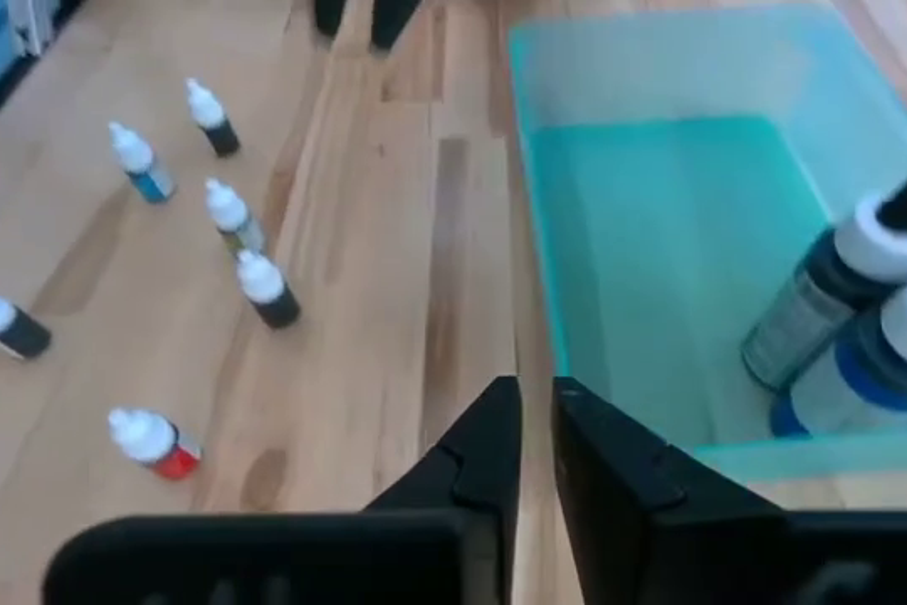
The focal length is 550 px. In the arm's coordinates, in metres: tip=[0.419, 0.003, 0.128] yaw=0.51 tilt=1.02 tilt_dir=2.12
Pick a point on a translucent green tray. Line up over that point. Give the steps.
Translucent green tray: pixel (664, 236)
Going straight down, the gripper lands at: (534, 560)
Error right in the picture ≈ 0.081 m
Error up in the picture ≈ 0.165 m
Picture right, in the arm's axes = (cos(yaw), sin(yaw)) = (cos(0.51), sin(0.51)) = (0.873, 0.488)
Picture up, in the arm's axes = (-sin(yaw), cos(yaw)) = (-0.488, 0.873)
Move = error right * picture right + error up * picture up = 0.081 * (0.873, 0.488) + 0.165 * (-0.488, 0.873) = (-0.010, 0.184) m
Goal = tip + move = (0.419, 0.003) + (-0.010, 0.184) = (0.409, 0.187) m
Distance to move = sqrt((-0.010)^2 + 0.184^2) = 0.184 m
Lined up before moving (within 0.02 m)? 0.184 >= 0.02, so no
